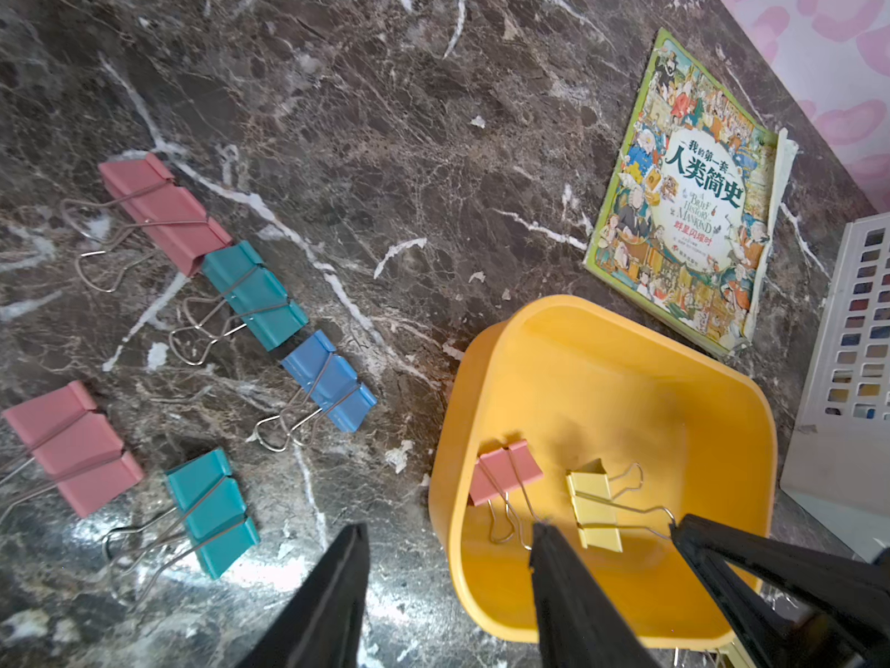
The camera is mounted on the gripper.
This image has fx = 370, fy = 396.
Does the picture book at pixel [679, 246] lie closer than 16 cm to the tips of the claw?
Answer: no
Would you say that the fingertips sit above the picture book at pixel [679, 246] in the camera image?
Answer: no
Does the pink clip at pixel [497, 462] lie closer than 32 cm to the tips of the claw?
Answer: yes
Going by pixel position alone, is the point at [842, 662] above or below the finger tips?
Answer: below
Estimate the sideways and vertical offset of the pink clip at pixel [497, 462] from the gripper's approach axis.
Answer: 3.0 cm right; 8.8 cm down
